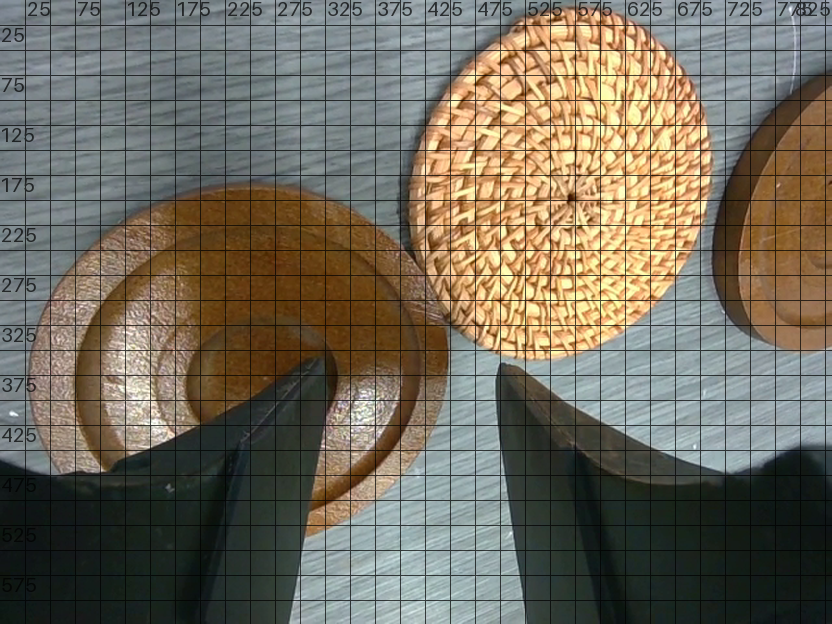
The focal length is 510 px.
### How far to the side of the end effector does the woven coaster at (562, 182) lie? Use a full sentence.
The lateral move that lines the hand up with the woven coaster at (562, 182) is 0.046 metres right.

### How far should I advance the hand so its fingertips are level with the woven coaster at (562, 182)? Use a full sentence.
Projected onto the approach axis, the distance from the fingertips to the woven coaster at (562, 182) comes to 0.047 metres.

